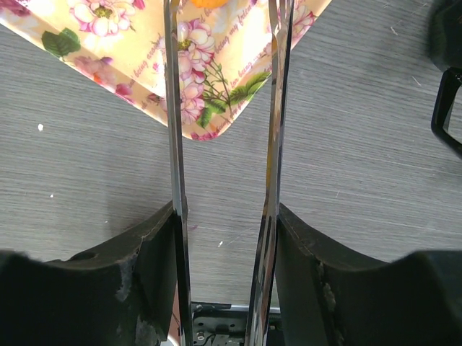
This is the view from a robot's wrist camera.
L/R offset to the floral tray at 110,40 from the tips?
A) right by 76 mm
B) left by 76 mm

B

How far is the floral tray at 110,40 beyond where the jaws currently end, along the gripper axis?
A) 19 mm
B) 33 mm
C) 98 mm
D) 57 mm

C

